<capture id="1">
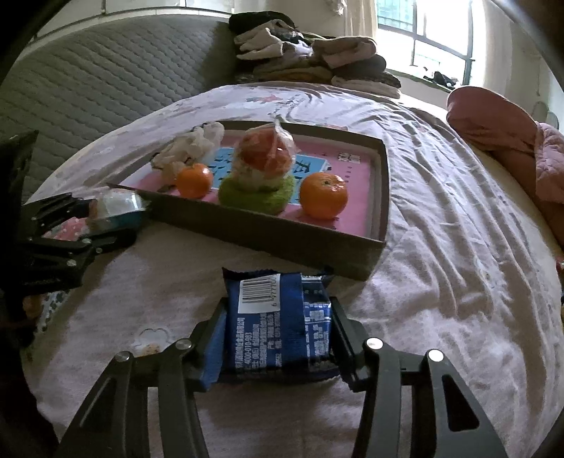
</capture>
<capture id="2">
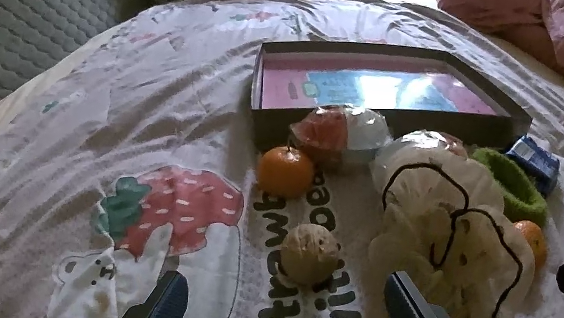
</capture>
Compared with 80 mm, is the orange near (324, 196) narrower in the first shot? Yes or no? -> yes
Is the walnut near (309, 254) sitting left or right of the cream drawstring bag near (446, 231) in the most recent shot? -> left
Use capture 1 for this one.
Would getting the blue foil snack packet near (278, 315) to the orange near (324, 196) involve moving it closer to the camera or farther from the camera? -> farther
